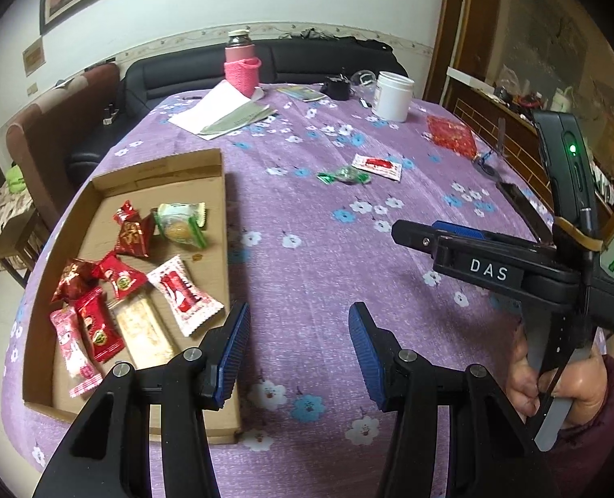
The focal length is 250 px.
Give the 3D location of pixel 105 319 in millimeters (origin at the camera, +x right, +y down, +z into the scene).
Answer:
(-169, 60, 153)

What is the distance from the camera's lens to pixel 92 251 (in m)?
0.210

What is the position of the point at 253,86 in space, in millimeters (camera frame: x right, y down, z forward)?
(-124, -385, 489)

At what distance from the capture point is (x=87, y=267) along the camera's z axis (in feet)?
0.570

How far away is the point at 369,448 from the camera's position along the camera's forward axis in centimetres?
13.0

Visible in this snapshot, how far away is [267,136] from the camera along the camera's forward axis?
38.1 centimetres

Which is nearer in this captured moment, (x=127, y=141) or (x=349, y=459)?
(x=349, y=459)

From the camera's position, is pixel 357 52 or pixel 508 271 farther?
pixel 357 52

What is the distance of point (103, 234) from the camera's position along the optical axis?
227mm

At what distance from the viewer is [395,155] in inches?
14.01

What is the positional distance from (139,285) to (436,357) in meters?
0.263

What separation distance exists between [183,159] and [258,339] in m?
0.239

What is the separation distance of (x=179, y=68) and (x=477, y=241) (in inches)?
65.44

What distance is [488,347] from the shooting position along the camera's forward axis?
182 millimetres

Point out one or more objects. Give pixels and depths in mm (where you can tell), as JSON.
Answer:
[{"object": "green candy", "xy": [344, 175], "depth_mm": 309}, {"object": "purple cloth", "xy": [322, 247], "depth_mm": 246}, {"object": "red-and-white packet", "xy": [379, 167], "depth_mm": 336}, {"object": "shallow brown cardboard tray", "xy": [221, 227]}]

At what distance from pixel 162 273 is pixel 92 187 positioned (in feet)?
0.697

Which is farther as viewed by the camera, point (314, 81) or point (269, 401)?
point (314, 81)

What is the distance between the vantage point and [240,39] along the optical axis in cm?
39.4
